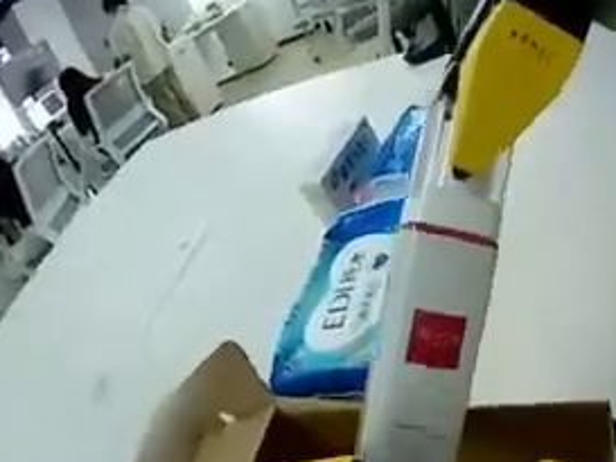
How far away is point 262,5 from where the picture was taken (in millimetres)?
4488

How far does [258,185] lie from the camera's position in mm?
644

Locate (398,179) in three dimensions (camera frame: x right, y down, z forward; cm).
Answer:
(7.6, -4.4, 40.0)

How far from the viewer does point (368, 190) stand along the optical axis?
418mm

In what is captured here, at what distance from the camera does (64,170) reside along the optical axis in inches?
100.53

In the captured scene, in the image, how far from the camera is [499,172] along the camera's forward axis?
0.121 meters

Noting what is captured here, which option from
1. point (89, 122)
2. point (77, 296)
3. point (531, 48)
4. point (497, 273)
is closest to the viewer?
point (531, 48)

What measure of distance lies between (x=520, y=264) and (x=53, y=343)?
0.649 metres

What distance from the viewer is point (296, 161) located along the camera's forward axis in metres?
0.649

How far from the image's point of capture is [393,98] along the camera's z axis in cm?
66.4

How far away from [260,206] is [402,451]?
490 mm

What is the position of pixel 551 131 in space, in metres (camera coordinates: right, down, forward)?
(0.240, -0.103, 0.425)

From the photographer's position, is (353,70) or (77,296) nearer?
(77,296)

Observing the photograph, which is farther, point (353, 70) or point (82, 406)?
point (353, 70)

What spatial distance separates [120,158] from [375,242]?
2834 millimetres

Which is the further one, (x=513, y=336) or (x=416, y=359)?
(x=513, y=336)

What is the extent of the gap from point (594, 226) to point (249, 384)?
0.269m

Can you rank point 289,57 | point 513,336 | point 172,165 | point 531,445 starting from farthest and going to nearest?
point 289,57
point 172,165
point 513,336
point 531,445

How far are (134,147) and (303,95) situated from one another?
2.355 meters

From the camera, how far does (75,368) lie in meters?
0.544

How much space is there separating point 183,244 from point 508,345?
0.459 metres

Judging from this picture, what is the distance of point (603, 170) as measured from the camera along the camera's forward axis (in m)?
0.349

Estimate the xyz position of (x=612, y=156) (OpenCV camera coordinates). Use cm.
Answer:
(26.4, -6.9, 35.4)
